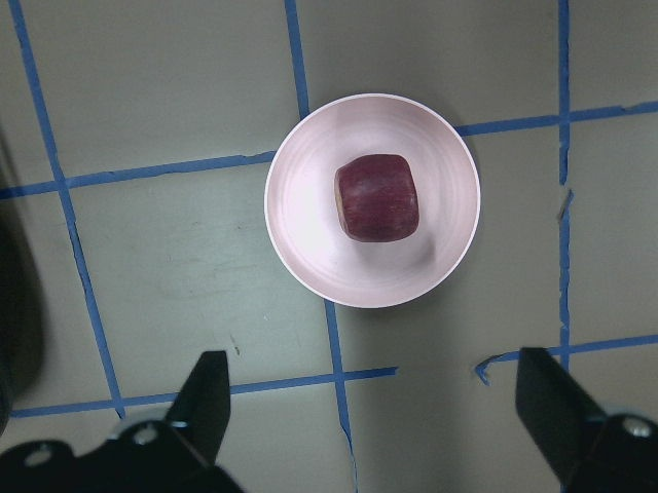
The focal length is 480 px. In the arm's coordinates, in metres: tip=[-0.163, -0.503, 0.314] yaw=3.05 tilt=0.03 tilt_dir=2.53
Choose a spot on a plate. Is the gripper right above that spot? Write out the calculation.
Plate: pixel (299, 248)
Spot straight below the gripper: (350, 229)
Offset right in the image ≈ -0.046 m
Offset up in the image ≈ -0.028 m
Image right, in the arm's axes = (cos(yaw), sin(yaw)) = (cos(3.05), sin(3.05)) = (-0.996, 0.091)
Image up, in the arm's axes = (-sin(yaw), cos(yaw)) = (-0.091, -0.996)
Move = offset right * image right + offset up * image up = -0.046 * (-0.996, 0.091) + (-0.028) * (-0.091, -0.996) = (0.048, 0.024) m
Target = tip + move = (-0.163, -0.503) + (0.048, 0.024) = (-0.115, -0.479) m
Length of the move = sqrt(0.048^2 + 0.024^2) = 0.054 m
Lined up (within 0.02 m)? 0.054 >= 0.02, so no
